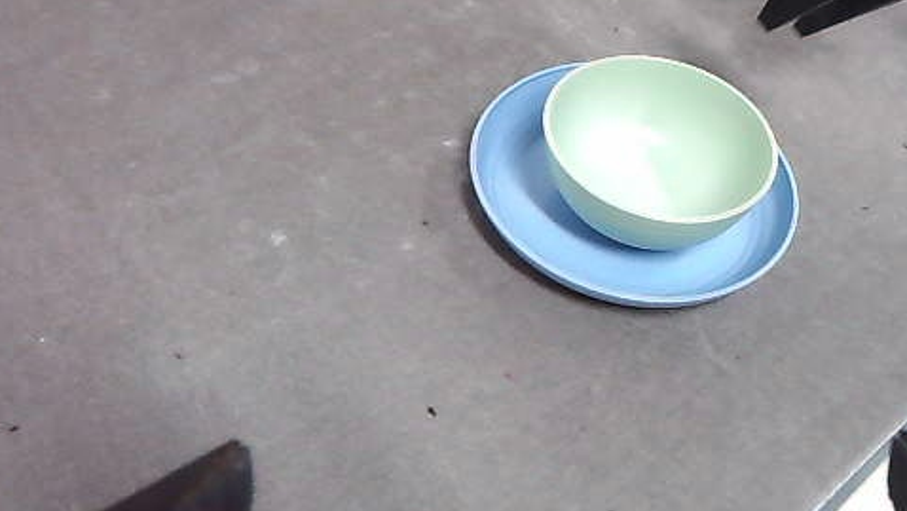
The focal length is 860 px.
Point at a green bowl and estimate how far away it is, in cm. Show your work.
Location: (663, 152)
Endpoints: (551, 169), (769, 130)
Size in pixels = √((769 - 551)² + (169 - 130)²) = 221 px
Real size ≈ 13.3 cm
Depth = focal length · real size / size in pixels = 860 · 13.3 / 221 = 51.8 cm
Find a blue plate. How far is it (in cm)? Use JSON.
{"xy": [528, 209], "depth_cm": 50.6}
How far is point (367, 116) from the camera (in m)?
0.54
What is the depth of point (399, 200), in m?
0.50
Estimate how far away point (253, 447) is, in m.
0.39
